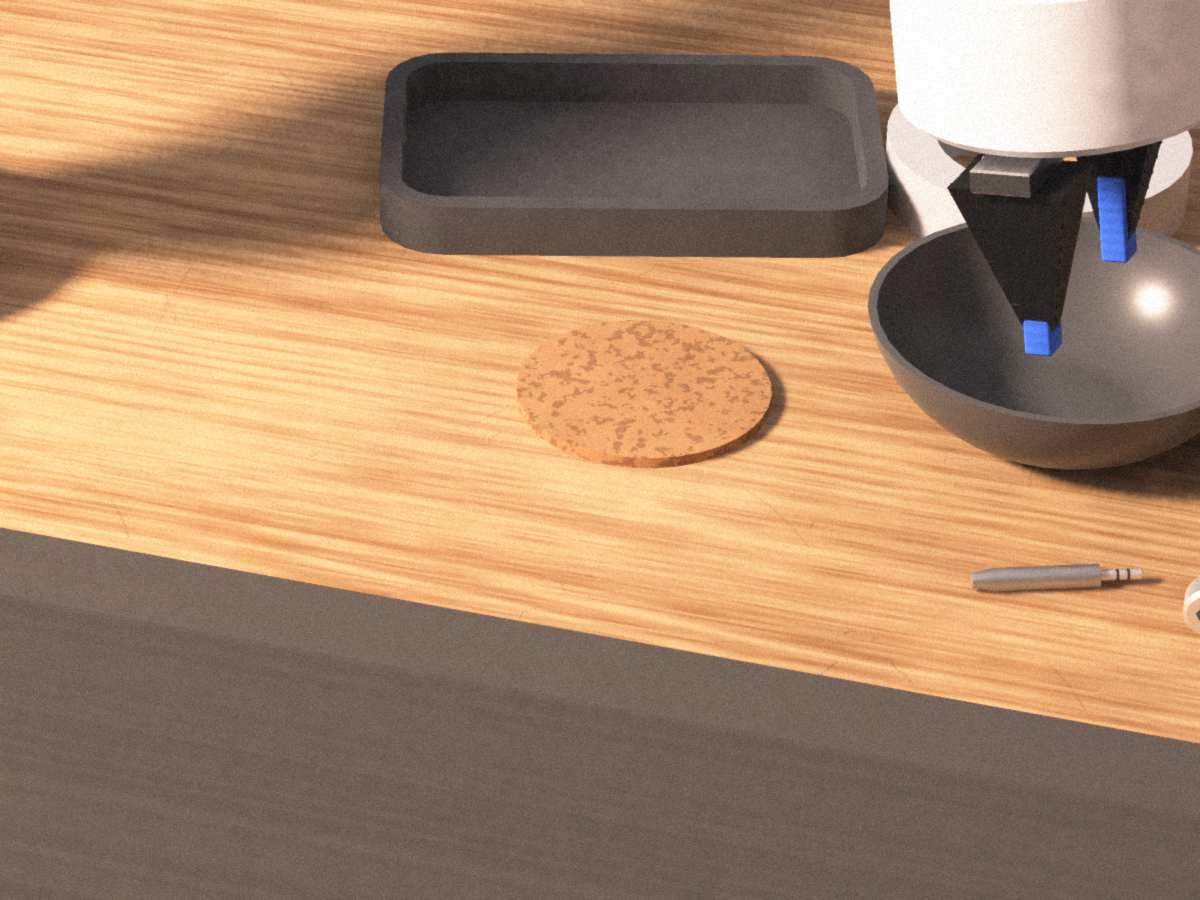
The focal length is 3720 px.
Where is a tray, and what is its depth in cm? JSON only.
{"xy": [632, 156], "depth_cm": 138.3}
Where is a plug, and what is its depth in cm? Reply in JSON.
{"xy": [1048, 577], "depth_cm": 115.9}
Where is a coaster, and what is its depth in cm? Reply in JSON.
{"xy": [643, 394], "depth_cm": 124.6}
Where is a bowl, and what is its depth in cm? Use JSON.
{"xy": [1090, 374], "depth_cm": 126.2}
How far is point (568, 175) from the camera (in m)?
1.370
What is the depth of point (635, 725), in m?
0.669
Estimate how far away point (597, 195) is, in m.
1.359
